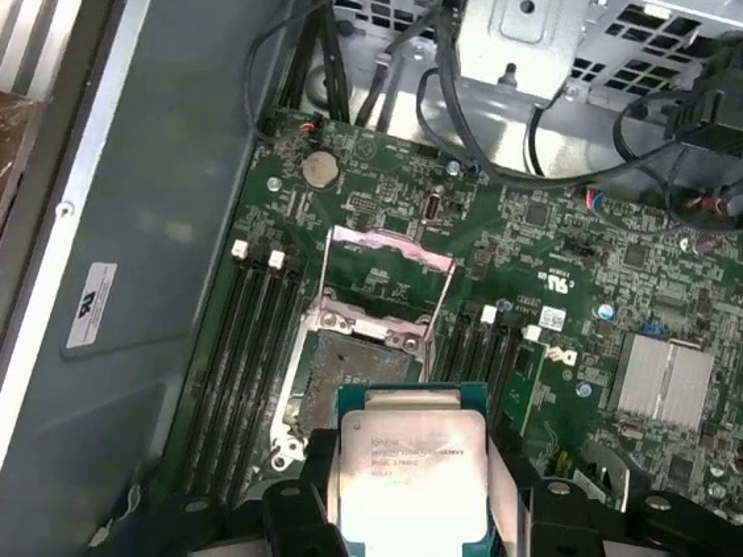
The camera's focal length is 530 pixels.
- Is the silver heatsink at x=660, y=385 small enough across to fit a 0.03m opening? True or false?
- false
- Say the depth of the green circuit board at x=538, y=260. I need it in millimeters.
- About 288mm from the camera.
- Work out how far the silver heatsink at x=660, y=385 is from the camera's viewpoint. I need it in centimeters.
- It's roughly 27.1cm from the lens.
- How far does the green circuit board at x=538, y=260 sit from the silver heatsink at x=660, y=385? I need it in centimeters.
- About 9.0cm apart.
